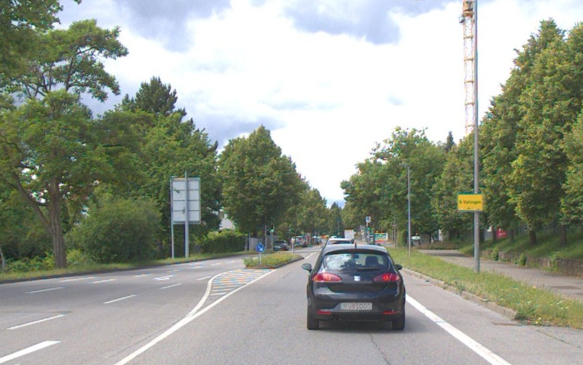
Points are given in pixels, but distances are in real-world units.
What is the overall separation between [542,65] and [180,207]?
122 ft

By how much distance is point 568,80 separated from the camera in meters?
43.9

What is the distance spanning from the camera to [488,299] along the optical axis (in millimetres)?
21686

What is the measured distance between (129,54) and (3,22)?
17830 millimetres

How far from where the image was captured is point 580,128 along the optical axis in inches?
1496

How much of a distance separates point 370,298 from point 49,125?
29.3m

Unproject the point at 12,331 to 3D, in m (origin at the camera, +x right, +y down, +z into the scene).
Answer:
(-4.68, 2.39, 15.75)

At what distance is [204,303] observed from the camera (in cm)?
2235

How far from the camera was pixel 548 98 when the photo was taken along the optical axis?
145 ft

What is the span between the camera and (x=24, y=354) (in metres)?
12.7

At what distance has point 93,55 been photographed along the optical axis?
152 ft

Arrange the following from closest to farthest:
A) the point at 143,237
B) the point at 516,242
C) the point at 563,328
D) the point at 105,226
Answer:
1. the point at 563,328
2. the point at 105,226
3. the point at 143,237
4. the point at 516,242

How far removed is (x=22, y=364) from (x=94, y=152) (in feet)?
101

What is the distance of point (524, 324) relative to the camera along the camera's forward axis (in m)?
17.4

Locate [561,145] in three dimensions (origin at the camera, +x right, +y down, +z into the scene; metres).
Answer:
(10.98, -1.47, 37.54)

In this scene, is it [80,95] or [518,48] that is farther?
[518,48]

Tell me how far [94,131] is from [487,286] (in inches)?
1063

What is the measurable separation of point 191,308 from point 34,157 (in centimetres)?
2806

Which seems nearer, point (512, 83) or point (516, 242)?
point (512, 83)

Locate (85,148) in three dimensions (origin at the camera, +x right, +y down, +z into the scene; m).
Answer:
(-9.08, -1.40, 41.72)

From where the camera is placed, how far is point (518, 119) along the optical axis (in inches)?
2132

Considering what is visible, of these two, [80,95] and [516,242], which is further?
[516,242]

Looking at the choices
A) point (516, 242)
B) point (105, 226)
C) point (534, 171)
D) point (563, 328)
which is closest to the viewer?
point (563, 328)
